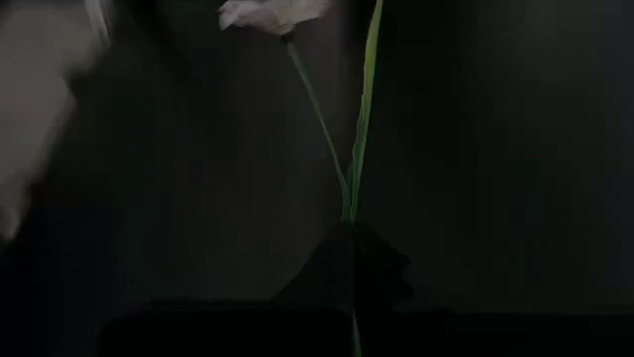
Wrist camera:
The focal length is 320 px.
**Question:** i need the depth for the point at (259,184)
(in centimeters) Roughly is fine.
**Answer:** about 31 cm

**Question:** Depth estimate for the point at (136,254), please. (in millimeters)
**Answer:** about 295 mm

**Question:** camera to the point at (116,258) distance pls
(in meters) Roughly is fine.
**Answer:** about 0.30 m

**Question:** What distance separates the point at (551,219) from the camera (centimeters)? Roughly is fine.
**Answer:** about 26 cm

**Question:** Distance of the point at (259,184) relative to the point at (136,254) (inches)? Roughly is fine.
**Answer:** about 5 in

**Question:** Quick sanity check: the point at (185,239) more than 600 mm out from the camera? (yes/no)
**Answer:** no

